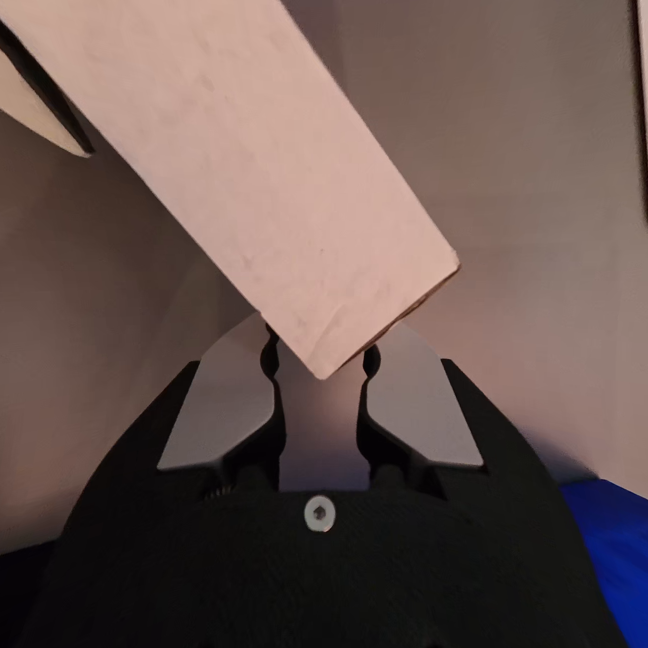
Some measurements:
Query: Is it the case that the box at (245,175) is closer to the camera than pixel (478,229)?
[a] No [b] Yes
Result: [b]
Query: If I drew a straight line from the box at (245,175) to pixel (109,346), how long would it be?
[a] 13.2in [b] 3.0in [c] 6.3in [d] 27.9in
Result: [c]
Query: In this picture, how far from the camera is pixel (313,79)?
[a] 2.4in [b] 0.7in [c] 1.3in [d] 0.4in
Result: [a]
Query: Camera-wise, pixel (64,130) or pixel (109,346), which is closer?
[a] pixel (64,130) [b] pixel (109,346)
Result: [a]
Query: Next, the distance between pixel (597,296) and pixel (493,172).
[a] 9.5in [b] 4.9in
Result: [b]
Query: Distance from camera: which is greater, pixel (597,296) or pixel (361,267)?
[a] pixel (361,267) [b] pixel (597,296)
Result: [b]
